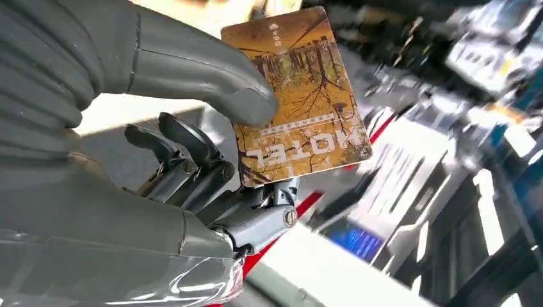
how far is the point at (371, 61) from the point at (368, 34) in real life 0.18 metres.
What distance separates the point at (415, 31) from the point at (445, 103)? 0.49 metres.
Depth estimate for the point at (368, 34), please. 1.90 metres.
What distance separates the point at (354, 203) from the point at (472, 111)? 1.04 metres.
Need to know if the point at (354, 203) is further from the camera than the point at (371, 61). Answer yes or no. No.
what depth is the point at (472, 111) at 1.61 metres.
